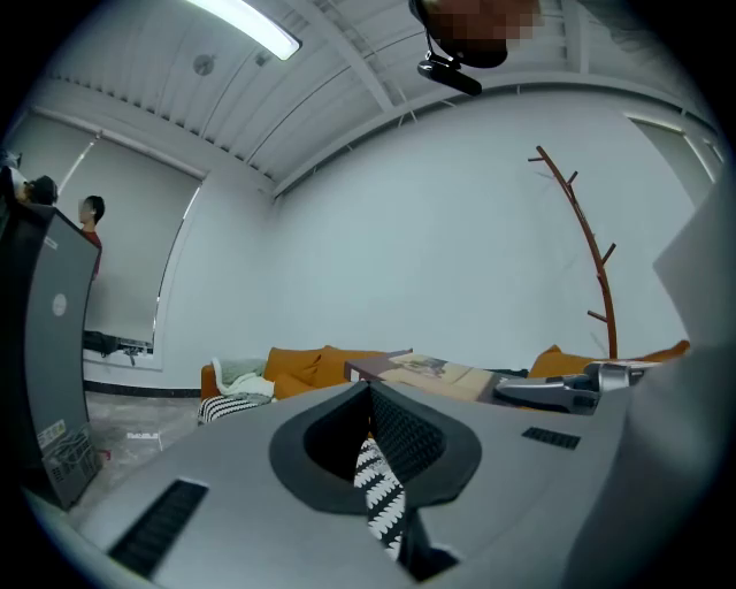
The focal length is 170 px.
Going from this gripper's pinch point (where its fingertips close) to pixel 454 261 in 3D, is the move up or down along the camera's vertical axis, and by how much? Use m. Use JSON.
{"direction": "up", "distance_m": 0.227}

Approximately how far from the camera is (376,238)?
1.093 metres

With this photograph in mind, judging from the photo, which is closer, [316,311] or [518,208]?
[518,208]

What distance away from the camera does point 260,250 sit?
1992 millimetres

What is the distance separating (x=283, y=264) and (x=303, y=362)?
3.719 ft

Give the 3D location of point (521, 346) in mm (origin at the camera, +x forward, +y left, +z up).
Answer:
(566, -643, -209)

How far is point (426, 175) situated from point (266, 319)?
6.208 ft

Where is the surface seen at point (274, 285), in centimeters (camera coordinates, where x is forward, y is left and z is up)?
(168.0, 95.5, 11.2)

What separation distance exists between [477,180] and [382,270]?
789 millimetres

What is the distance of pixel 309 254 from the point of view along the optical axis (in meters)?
1.451

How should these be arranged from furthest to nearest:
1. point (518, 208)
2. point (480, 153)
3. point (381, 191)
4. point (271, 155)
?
point (271, 155) > point (381, 191) > point (480, 153) > point (518, 208)

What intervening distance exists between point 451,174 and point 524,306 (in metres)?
0.871

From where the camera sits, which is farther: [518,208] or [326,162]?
[326,162]

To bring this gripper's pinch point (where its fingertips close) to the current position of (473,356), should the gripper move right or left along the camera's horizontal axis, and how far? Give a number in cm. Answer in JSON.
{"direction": "right", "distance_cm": 45.9}

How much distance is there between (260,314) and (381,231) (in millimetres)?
1617

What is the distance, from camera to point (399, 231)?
101.2 cm

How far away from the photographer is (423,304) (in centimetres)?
84.6

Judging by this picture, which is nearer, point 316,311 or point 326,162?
point 316,311

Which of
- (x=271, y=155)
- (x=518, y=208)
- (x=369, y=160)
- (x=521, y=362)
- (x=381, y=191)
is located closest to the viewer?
(x=521, y=362)

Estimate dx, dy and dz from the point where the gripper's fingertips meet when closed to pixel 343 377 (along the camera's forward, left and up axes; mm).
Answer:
(626, 112, -312)

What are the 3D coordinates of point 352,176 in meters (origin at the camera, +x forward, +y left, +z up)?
(1.397, 0.127, 1.095)

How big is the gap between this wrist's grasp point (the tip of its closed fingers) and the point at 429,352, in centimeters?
76.0

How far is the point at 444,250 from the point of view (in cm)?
84.0

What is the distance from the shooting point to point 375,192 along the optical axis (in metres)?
1.192

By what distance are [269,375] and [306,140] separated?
234.5 cm

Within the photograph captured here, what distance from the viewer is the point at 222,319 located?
155.6cm

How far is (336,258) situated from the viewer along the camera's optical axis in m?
1.253
